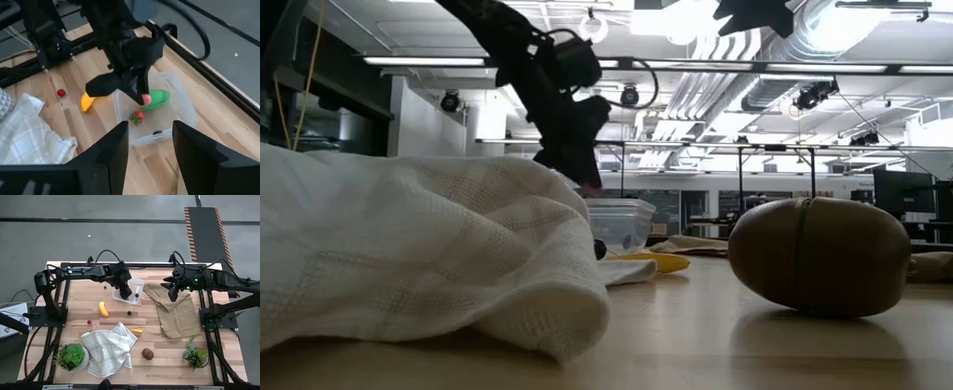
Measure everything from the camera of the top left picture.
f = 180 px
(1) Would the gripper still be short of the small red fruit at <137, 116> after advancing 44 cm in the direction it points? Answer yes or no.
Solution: No
